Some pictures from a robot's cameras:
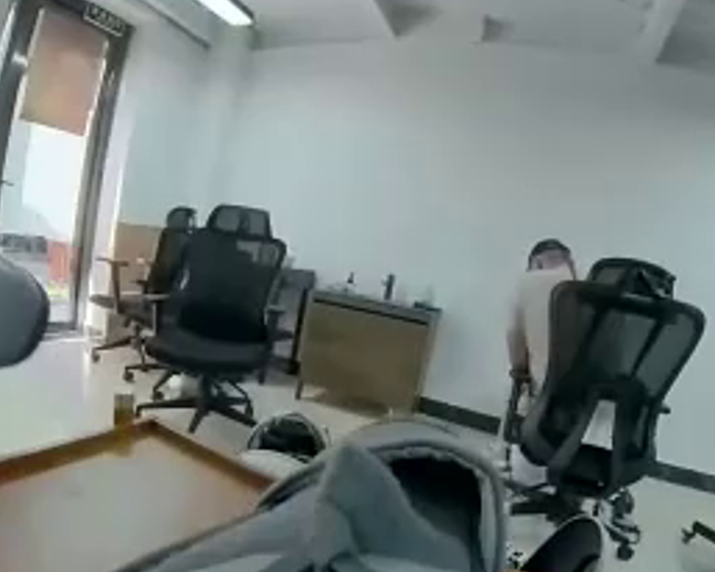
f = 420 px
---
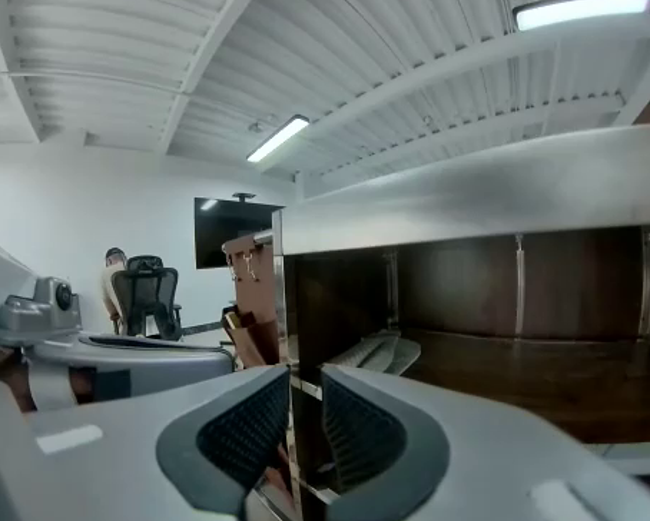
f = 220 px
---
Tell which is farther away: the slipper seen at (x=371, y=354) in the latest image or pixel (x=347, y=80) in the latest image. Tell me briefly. Pixel (x=347, y=80) in the latest image, by depth.
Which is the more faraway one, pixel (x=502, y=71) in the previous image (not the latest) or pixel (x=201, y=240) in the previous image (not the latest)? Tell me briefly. Farther: pixel (x=502, y=71) in the previous image (not the latest)
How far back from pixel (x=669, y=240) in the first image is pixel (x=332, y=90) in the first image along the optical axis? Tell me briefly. Pixel (x=332, y=90) in the first image sits 83 cm further back.
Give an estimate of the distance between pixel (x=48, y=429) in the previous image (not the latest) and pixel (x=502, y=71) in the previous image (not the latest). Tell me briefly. My estimate is 345 cm.
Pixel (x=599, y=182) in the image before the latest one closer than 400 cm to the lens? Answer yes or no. Yes.
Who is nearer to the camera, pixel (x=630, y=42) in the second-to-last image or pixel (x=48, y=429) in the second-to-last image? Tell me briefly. Should be pixel (x=48, y=429) in the second-to-last image.
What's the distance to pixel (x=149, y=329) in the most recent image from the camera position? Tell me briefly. I'd estimate 131 cm.
